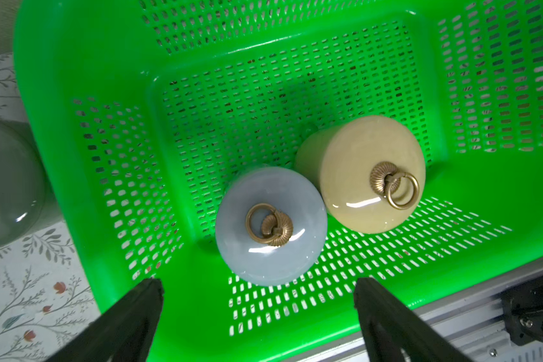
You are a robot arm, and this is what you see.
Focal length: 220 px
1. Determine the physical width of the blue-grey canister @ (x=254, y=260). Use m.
That'd be about 0.074 m.
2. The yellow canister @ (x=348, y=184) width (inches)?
Somewhere near 3.1 in.
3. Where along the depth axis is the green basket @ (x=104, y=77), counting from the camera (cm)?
Around 15.8 cm.
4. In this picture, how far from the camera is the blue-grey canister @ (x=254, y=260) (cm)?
I'd say 14.1 cm.
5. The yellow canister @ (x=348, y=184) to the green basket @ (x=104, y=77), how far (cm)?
approx 19.0 cm
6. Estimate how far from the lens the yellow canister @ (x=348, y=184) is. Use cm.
Maybe 14.9 cm.
